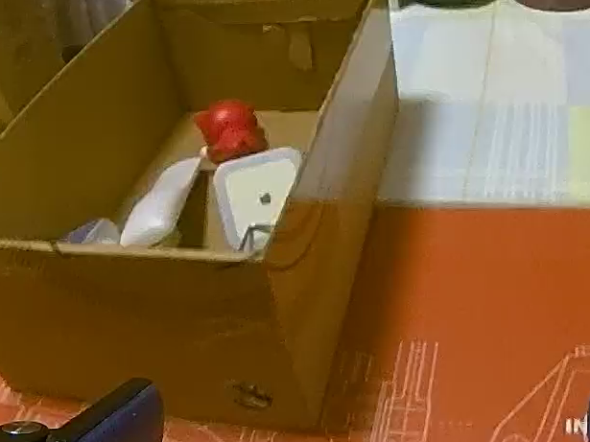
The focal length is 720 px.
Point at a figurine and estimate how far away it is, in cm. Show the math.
Position in the image: (229, 127)
Opposite edges: (202, 140), (258, 119)
Size in the image = sqrt((258 - 202)**2 + (140 - 119)**2) = 60 px
Actual size ~ 4.8 cm
Depth = focal length * actual size / size in the image = 720 * 4.8 / 60 = 57.6 cm
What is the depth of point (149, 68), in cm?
58.5
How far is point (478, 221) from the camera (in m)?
0.49
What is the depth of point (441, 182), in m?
0.53
